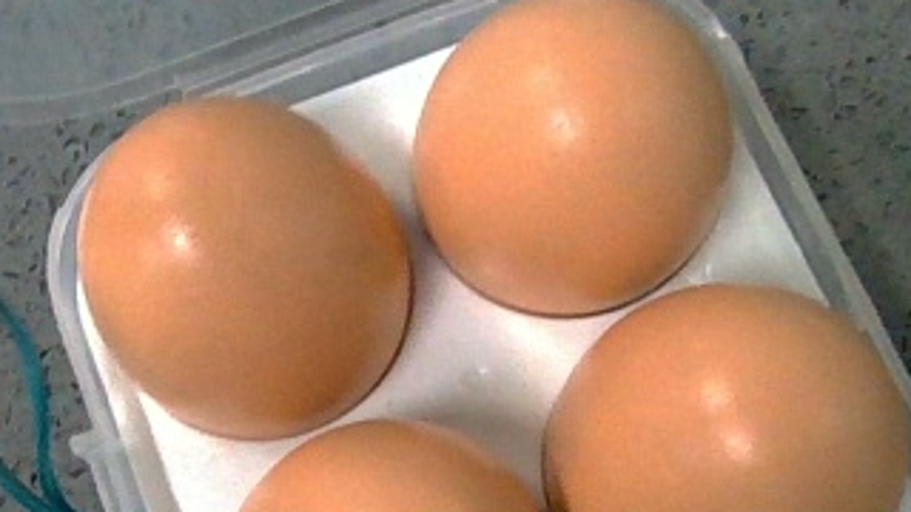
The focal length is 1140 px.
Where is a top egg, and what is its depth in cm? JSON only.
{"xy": [576, 118], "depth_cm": 13.0}
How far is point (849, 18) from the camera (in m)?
0.20
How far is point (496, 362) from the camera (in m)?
0.15
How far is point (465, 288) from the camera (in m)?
0.15
